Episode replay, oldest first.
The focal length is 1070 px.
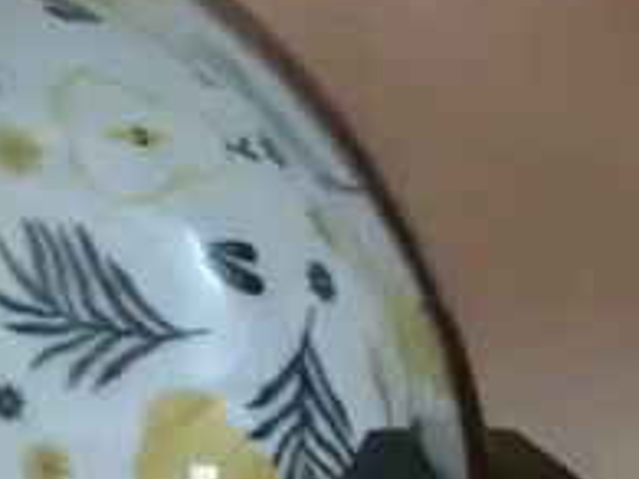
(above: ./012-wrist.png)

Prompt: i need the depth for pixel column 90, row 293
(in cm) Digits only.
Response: 14.1

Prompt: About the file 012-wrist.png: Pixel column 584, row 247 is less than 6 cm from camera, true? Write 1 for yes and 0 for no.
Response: 0

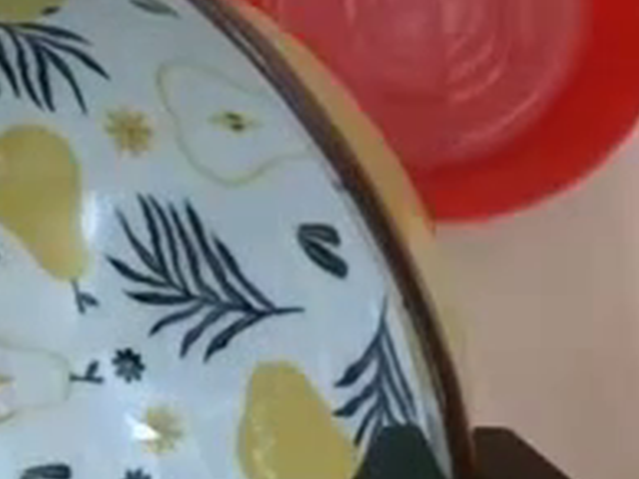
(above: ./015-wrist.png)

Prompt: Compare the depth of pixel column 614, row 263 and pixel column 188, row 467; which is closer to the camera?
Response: pixel column 188, row 467

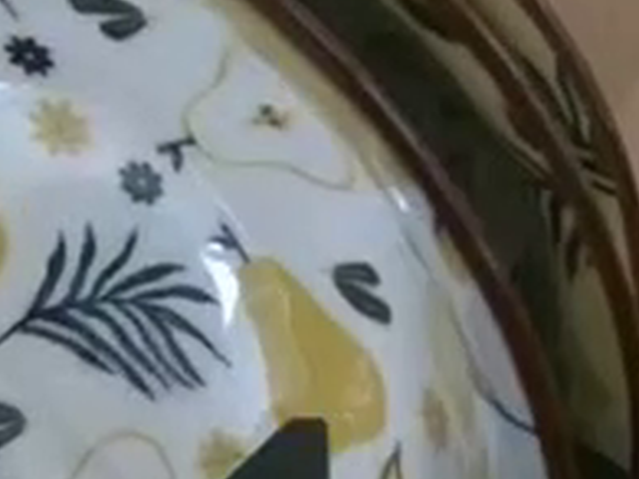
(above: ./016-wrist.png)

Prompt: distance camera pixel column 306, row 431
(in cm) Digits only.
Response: 9.8

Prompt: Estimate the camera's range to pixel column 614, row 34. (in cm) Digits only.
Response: 16.9

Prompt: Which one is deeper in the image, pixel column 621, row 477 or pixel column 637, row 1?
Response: pixel column 637, row 1

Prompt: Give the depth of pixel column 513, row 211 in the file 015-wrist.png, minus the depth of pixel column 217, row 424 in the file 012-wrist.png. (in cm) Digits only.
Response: 14.5

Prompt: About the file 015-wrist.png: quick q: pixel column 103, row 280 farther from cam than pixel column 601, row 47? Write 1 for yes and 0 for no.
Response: 0

